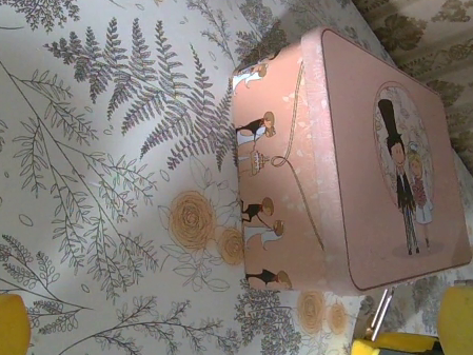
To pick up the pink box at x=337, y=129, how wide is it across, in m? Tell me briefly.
The width across the pink box at x=337, y=129 works out to 0.170 m.
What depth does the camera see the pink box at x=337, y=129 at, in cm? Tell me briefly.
The range from the camera to the pink box at x=337, y=129 is 26.4 cm.
